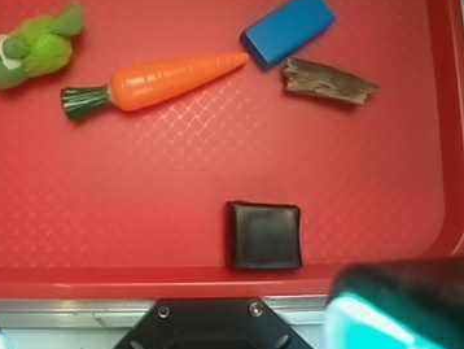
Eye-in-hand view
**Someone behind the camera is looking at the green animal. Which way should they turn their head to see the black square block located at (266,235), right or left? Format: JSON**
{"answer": "right"}

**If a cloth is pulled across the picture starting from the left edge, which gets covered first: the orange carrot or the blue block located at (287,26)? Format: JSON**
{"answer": "the orange carrot"}

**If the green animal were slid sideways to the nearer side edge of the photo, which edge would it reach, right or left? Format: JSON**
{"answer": "left"}

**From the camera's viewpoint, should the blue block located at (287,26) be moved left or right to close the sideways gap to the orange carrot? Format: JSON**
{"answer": "left"}

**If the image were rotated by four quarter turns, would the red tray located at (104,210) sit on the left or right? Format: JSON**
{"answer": "left"}

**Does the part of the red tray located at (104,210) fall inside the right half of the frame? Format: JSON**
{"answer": "no"}

